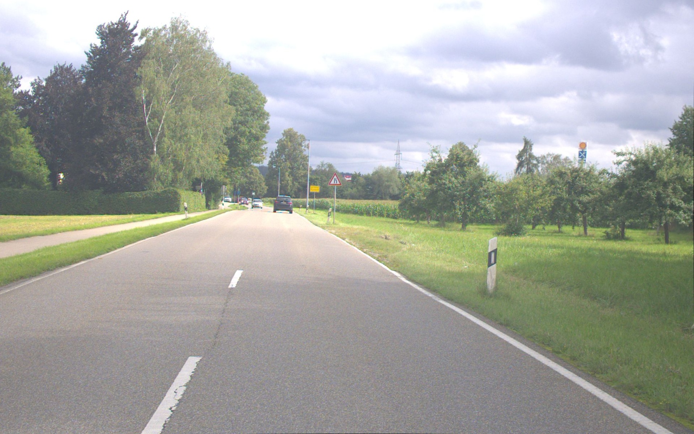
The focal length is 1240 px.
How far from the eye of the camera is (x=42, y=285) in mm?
18835

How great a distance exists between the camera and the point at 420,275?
2400 centimetres

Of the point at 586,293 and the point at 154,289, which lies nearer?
the point at 154,289

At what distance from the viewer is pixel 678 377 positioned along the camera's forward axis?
10463 mm

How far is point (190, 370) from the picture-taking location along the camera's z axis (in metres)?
10.5

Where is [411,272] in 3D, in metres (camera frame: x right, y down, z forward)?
(1.34, 1.20, 25.02)

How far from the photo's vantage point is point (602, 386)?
32.6 ft

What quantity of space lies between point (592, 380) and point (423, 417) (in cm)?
234

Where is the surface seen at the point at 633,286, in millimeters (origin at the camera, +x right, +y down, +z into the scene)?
(4875, 1233, 20912)

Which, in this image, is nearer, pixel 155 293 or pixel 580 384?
pixel 580 384

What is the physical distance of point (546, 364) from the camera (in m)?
11.2

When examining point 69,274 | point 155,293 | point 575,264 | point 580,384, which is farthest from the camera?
point 575,264

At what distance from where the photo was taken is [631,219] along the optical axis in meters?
75.0

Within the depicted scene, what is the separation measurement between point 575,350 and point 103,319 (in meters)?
5.62

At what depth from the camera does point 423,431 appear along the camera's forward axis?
8009mm

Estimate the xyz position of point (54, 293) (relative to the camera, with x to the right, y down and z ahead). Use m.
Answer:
(-4.10, 1.14, 17.52)

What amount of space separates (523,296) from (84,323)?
783 centimetres

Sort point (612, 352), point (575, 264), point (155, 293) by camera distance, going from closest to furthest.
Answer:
point (612, 352)
point (155, 293)
point (575, 264)

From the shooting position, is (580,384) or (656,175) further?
(656,175)

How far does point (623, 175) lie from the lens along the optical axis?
7660 cm

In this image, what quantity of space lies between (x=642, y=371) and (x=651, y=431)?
2311 millimetres

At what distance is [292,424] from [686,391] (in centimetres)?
321

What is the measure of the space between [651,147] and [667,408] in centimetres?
6914
